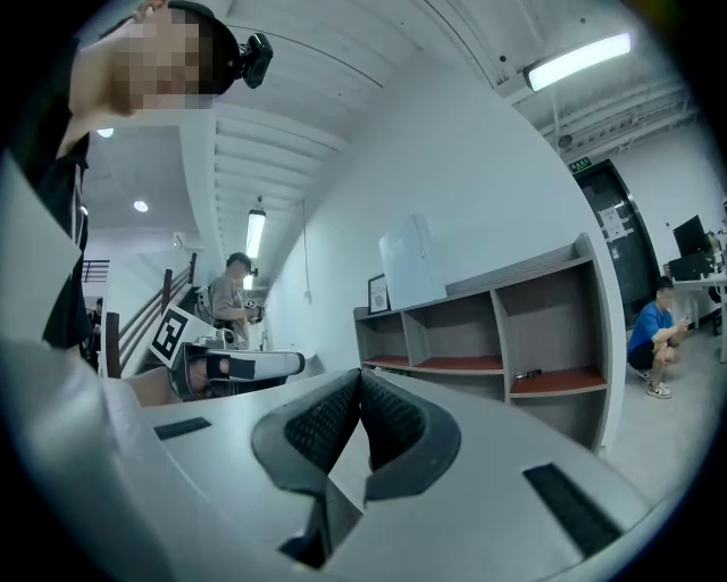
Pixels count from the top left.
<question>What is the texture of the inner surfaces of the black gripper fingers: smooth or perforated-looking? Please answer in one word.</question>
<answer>Perforated-looking</answer>
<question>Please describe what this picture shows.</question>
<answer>The picture shows a fisheye view of an indoor room with white walls, an open shelving unit, several people and a black two-fingered gripper in the foreground.</answer>
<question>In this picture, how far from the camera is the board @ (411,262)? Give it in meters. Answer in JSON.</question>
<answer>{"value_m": 0.599}</answer>
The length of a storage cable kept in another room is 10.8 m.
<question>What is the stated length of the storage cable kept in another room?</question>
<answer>The storage cable is stated to be 10.8 m long.</answer>
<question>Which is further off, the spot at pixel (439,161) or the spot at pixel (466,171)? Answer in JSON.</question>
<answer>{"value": "spot at pixel (439,161)"}</answer>
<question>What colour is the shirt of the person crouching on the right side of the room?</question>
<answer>Bright blue</answer>
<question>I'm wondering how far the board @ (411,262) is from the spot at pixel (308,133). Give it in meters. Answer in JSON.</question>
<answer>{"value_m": 1.348}</answer>
